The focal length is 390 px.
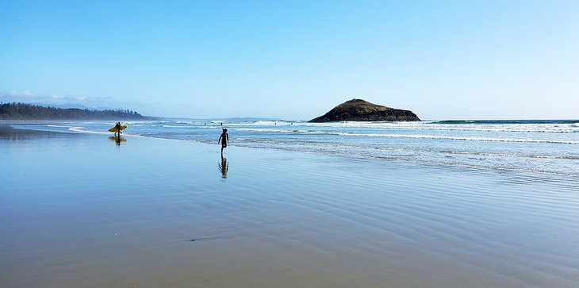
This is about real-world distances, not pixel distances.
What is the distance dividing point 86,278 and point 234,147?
20372mm

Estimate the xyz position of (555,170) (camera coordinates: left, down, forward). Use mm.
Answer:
(-9193, 904, 13422)

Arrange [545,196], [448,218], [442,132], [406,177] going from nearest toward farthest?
[448,218]
[545,196]
[406,177]
[442,132]

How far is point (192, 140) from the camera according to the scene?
31.7 metres

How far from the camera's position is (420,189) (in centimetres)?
950

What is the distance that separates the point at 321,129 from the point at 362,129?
5793 mm

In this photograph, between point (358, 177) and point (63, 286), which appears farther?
point (358, 177)

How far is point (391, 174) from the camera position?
476 inches

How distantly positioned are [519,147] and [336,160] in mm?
13286

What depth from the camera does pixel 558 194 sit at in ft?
29.3

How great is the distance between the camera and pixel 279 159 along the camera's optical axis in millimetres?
16672

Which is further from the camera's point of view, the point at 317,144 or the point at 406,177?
the point at 317,144

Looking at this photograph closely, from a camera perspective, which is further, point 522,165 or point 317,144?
point 317,144

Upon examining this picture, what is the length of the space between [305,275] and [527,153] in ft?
62.4

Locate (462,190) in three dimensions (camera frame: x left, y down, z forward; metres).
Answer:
(-4.20, 1.12, 9.46)

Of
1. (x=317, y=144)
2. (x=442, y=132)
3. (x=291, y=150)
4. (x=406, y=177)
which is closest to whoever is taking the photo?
(x=406, y=177)

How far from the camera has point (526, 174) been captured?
1246 cm

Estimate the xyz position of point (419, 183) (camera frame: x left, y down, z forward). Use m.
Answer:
(-3.46, 1.06, 10.36)

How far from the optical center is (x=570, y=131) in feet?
125

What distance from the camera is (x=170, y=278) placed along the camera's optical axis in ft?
12.8

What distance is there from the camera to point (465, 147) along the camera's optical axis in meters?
23.2

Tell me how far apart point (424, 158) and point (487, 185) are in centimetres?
716

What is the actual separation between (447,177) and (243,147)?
46.8 feet
